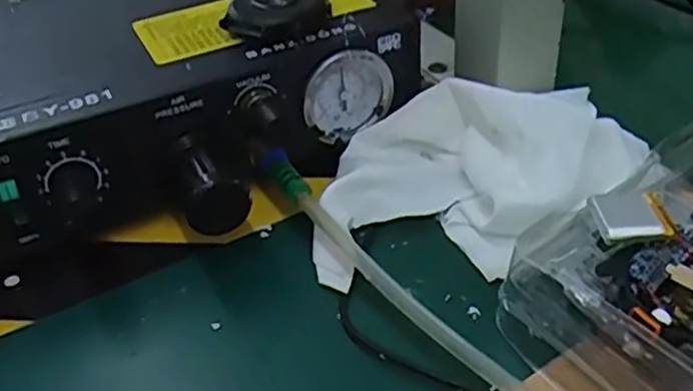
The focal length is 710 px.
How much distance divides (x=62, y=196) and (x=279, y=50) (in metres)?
0.111

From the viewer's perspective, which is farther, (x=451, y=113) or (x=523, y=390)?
(x=451, y=113)

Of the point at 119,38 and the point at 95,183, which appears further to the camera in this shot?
the point at 119,38

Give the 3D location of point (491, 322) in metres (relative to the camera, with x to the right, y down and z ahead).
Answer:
(0.054, 0.047, 0.265)

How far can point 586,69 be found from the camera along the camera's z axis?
0.626m

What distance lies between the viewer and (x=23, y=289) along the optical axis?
11.79 inches

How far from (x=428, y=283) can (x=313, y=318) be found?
0.048 meters

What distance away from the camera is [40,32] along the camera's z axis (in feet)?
1.268

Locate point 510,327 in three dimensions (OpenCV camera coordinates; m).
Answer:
(0.060, 0.048, 0.260)

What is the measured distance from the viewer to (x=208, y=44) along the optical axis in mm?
327

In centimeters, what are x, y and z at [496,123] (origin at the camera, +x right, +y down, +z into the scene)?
(6.6, -3.1, 31.4)

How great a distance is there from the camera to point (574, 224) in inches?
10.14

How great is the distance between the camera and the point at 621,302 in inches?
8.68

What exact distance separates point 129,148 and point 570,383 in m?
0.191

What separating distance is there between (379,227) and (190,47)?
0.118 m

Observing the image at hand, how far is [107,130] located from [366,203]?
109mm

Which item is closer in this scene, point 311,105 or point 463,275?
point 463,275

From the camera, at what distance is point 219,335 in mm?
268

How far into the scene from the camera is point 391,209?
1.008ft

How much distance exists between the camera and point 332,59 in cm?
32.2

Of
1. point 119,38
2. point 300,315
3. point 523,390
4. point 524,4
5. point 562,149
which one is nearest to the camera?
point 523,390

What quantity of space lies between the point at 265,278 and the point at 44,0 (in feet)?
0.588

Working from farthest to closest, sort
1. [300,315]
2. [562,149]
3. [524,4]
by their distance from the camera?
[524,4], [562,149], [300,315]
